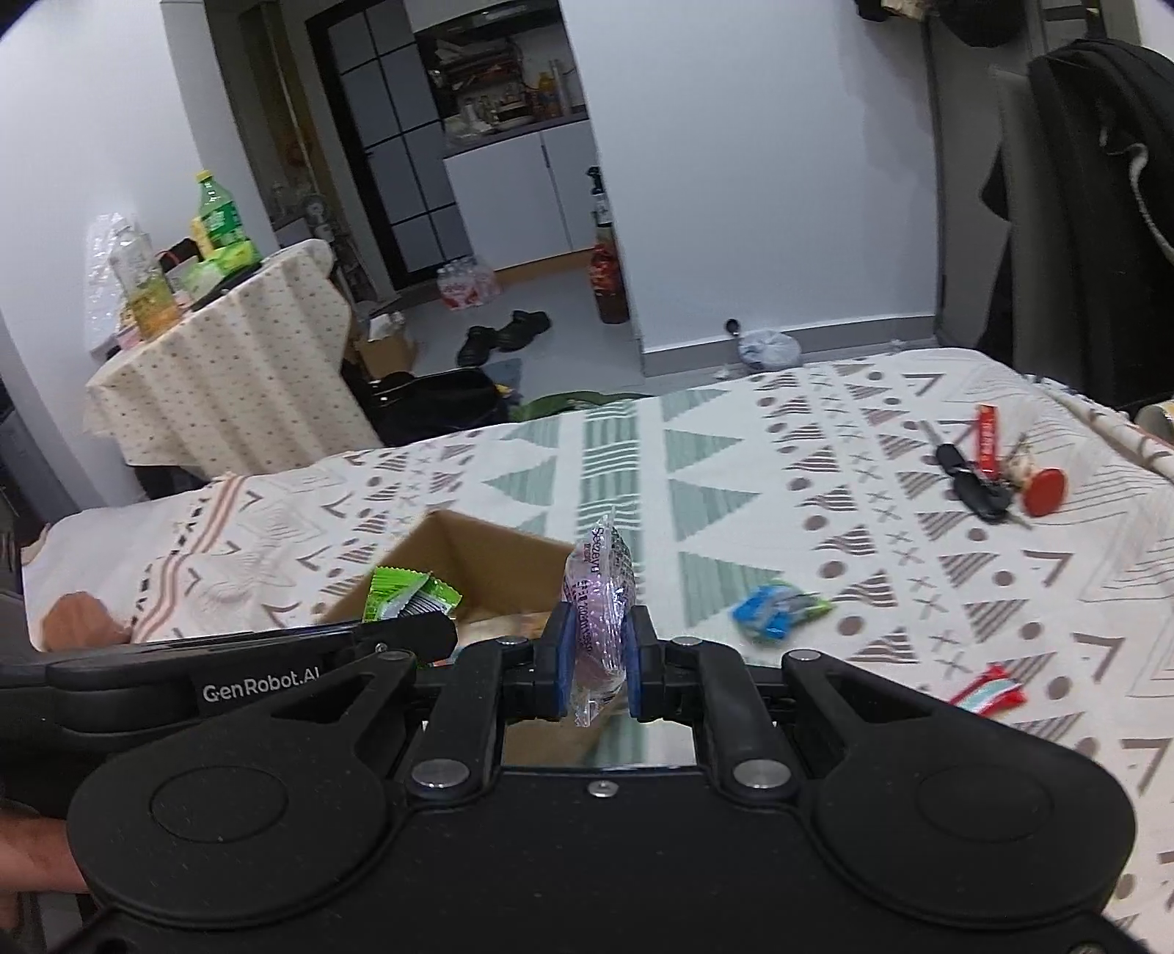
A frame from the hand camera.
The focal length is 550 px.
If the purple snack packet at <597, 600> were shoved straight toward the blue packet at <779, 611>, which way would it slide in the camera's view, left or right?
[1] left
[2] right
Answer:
2
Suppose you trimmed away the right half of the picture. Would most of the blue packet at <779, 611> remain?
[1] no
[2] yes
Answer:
1
